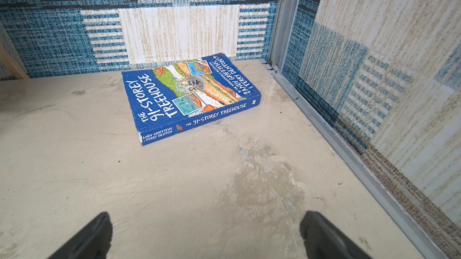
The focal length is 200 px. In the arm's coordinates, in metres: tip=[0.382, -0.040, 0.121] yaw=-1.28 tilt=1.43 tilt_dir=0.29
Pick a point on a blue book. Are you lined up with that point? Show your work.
Blue book: at (189, 99)
Where the gripper would land, going straight down: below the picture
Gap right in the picture ≈ -0.032 m
Gap up in the picture ≈ 0.214 m
Picture right, in the arm's axes = (cos(yaw), sin(yaw)) = (cos(-1.28), sin(-1.28)) = (0.287, -0.958)
Picture up, in the arm's axes = (-sin(yaw), cos(yaw)) = (0.958, 0.287)
Move = gap right × picture right + gap up × picture up = -0.032 × (0.287, -0.958) + 0.214 × (0.958, 0.287) = (0.196, 0.092) m
New position = tip + move = (0.382, -0.040) + (0.196, 0.092) = (0.578, 0.052) m
Distance to move = √(0.196² + 0.092²) = 0.217 m
Lined up (within 0.02 m)? 0.217 ≥ 0.02, so no
